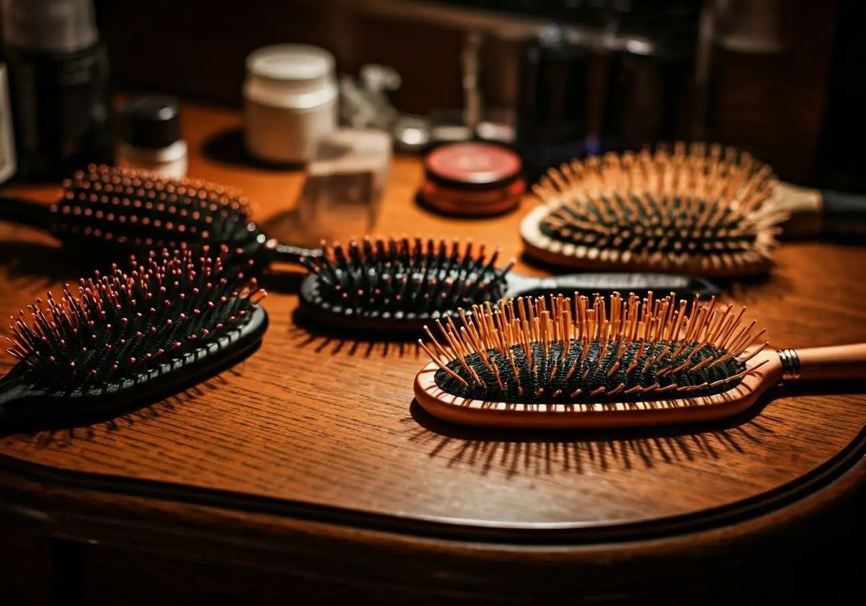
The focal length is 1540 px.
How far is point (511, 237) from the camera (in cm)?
89.0
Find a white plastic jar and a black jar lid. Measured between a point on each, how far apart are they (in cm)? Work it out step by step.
White plastic jar: at (288, 101), depth ≈ 94.7 cm
Black jar lid: at (150, 121), depth ≈ 90.4 cm
Difference in the image plane ≈ 7.9 cm
Depth difference = 94.7 - 90.4 = 4.3 cm
Total distance = sqrt(difference in the image plane^2 + depth difference^2) = sqrt(7.9^2 + 4.3^2) = 9.0 cm
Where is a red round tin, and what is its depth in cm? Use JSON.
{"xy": [473, 179], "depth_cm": 90.5}
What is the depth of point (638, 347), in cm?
73.7
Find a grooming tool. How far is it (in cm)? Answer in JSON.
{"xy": [439, 281], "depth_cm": 77.8}
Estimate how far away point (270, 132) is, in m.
0.96
